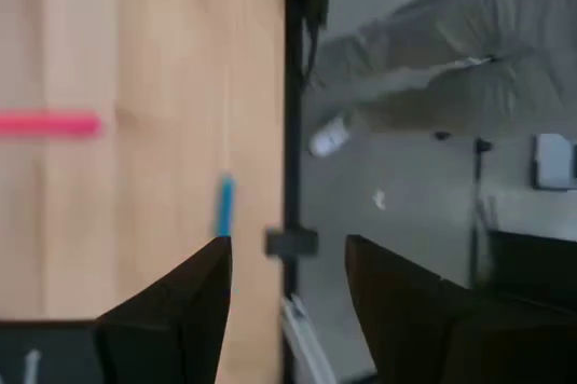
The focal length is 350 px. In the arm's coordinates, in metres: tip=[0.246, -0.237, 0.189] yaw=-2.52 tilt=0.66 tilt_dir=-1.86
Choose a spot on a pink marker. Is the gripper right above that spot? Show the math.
Pink marker: pixel (9, 124)
Where the gripper would land: (146, 225)
Error right in the image ≈ -0.091 m
Error up in the image ≈ 0.069 m
Image right, in the arm's axes = (cos(yaw), sin(yaw)) = (cos(-2.52), sin(-2.52)) = (-0.813, -0.582)
Image up, in the arm's axes = (-sin(yaw), cos(yaw)) = (0.582, -0.813)
Move = error right · image right + error up · image up = -0.091 · (-0.813, -0.582) + 0.069 · (0.582, -0.813) = (0.114, -0.003) m
Target = tip + move = (0.246, -0.237) + (0.114, -0.003) = (0.360, -0.240) m
Length of the move = √(0.114² + (-0.003)²) = 0.114 m
Lined up (within 0.02 m)? 0.114 ≥ 0.02, so no
